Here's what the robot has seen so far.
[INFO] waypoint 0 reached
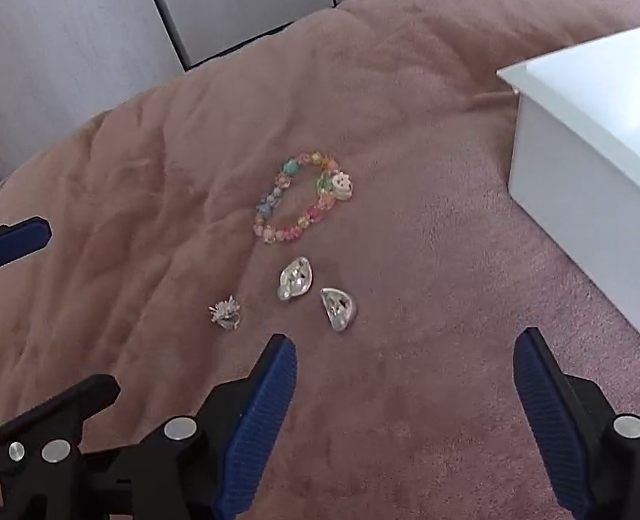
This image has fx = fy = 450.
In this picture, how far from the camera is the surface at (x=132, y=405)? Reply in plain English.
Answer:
The distance from the camera to the surface at (x=132, y=405) comes out to 26.1 cm.
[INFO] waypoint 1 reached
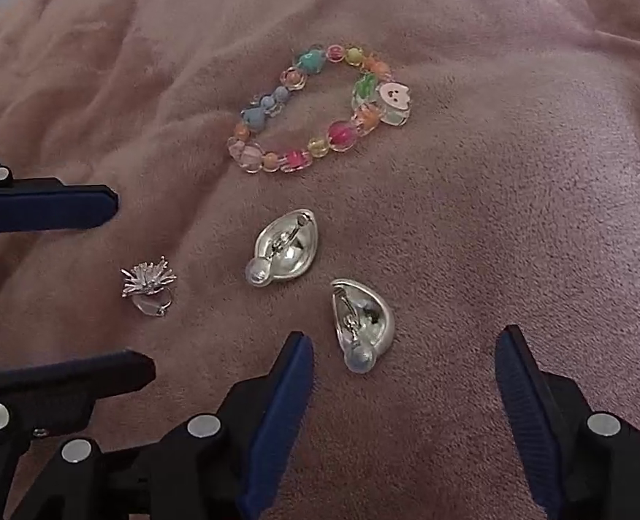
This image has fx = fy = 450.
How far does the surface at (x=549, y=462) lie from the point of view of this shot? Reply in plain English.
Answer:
In camera coordinates, the surface at (x=549, y=462) has a depth of 6.8 cm.
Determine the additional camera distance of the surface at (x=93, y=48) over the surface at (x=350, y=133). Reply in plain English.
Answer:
The surface at (x=93, y=48) is more remote from the camera than the surface at (x=350, y=133) by 5.0 cm.
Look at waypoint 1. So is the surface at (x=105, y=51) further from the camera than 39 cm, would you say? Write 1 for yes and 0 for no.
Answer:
0
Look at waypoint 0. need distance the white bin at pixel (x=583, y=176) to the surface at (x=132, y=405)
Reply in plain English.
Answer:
The direct distance between the white bin at pixel (x=583, y=176) and the surface at (x=132, y=405) works out to 29.2 cm.
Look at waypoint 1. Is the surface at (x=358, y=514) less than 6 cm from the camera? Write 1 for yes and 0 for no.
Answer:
0
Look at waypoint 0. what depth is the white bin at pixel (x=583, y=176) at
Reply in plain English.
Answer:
The camera sees the white bin at pixel (x=583, y=176) at a depth of 18.9 cm.
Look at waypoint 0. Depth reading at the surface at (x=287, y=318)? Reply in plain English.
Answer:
The range from the camera to the surface at (x=287, y=318) is 27.2 cm.
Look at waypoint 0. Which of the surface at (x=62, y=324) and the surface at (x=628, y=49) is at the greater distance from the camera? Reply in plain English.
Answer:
Seen from the camera, of the surface at (x=62, y=324) and the surface at (x=628, y=49) the further one is the surface at (x=62, y=324).
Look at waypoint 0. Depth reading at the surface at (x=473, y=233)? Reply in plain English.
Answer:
The surface at (x=473, y=233) is at a depth of 26.4 cm.
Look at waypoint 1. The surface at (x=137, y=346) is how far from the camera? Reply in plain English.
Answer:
Seen from the camera, the surface at (x=137, y=346) lies at a depth of 14.4 cm.
